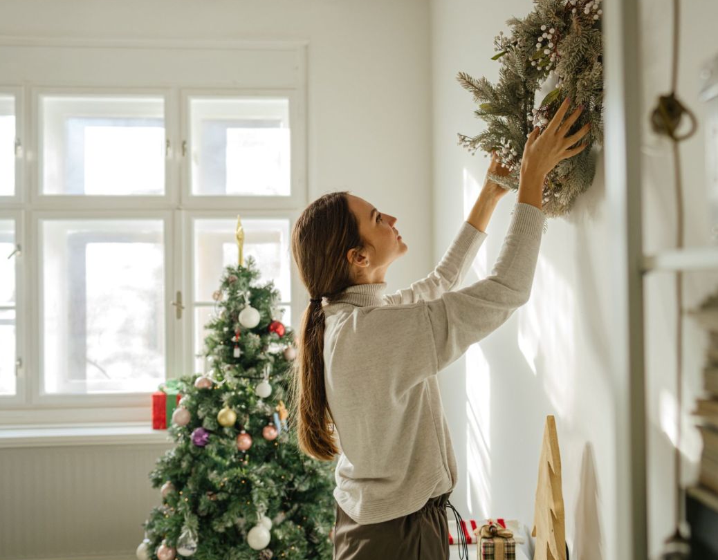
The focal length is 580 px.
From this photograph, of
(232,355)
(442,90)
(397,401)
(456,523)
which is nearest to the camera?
(397,401)

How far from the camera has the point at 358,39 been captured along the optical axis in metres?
2.95

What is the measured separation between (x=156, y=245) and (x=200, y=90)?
2.74 ft

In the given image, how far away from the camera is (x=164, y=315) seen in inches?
118

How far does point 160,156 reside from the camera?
10.1ft

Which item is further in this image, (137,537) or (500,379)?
(137,537)

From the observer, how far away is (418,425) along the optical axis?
1205 mm

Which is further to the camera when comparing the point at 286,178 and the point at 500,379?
the point at 286,178

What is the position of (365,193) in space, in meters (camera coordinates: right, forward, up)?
(0.03, 2.95, 0.45)

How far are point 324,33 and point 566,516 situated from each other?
252 cm

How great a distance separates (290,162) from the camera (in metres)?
3.00

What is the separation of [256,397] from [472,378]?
83cm

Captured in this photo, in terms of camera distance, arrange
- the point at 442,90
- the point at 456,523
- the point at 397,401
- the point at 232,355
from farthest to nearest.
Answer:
the point at 442,90
the point at 232,355
the point at 456,523
the point at 397,401

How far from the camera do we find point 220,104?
120 inches

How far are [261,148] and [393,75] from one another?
0.79m

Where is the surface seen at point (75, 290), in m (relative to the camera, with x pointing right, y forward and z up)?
(-1.48, 3.07, -0.06)

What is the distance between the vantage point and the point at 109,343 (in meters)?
3.05

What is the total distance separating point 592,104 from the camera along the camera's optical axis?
100 cm

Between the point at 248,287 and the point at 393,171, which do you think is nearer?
the point at 248,287

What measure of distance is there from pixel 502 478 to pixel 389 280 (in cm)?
135

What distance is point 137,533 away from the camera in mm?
2825

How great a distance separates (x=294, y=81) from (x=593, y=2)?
2.21m

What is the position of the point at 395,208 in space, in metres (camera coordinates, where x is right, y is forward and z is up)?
(0.19, 2.96, 0.37)
